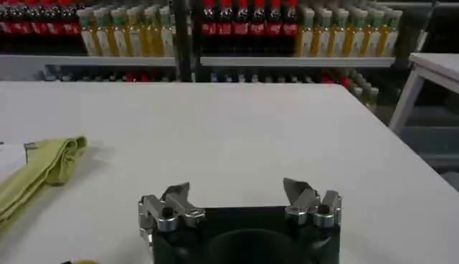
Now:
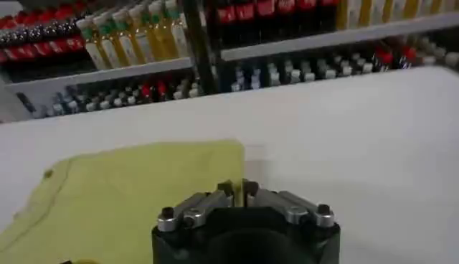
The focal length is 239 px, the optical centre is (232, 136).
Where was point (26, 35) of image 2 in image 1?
[25, 13]
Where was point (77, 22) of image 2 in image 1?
[78, 11]
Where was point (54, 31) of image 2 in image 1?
[53, 14]
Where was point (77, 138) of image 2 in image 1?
[85, 97]
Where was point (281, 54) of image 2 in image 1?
[250, 68]
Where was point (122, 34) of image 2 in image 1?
[117, 28]
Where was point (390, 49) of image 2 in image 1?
[333, 77]
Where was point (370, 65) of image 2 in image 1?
hidden
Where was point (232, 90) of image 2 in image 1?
hidden
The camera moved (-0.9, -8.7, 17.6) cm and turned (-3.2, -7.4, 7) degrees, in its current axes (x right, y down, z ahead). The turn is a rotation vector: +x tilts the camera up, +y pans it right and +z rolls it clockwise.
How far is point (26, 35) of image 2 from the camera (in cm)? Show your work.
Same point in image 1: (25, 13)
Lens distortion: small
Without the rotation = (25, 13) rotated by (3.2, 7.4, -7) degrees = (57, 32)
Parallax in x = 57 - 26 = 31 px
Pixels from centre = 57 - 232 = -175 px
Depth = (focal length * move right - pixels from centre * move ahead) / parallax = (239 * (-0.9) - (-175) * 17.6) / 31 = (-215.1 - (-3080)) / 31 = 2864.9 / 31 = 92.4 cm
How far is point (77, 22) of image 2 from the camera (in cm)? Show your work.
Same point in image 1: (78, 11)
Lens distortion: small
Without the rotation = (78, 11) rotated by (3.2, 7.4, -7) degrees = (101, 21)
Parallax in x = 101 - 77 = 24 px
Pixels from centre = 101 - 232 = -131 px
Depth = (focal length * move right - pixels from centre * move ahead) / parallax = (239 * (-0.9) - (-131) * 17.6) / 24 = (-215.1 - (-2305.6)) / 24 = 2090.5 / 24 = 87.1 cm
